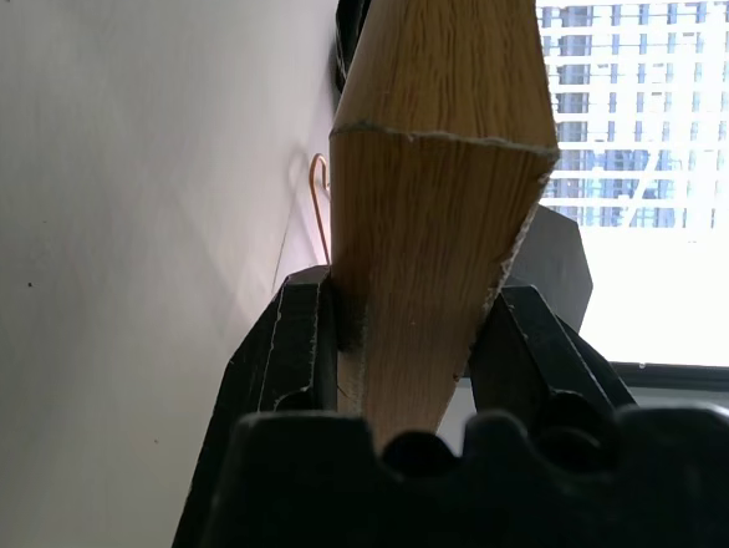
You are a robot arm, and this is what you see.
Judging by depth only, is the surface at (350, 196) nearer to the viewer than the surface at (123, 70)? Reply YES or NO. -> YES
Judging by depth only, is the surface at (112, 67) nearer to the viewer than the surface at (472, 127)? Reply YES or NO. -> NO
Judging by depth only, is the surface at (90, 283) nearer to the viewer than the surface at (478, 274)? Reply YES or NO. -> NO
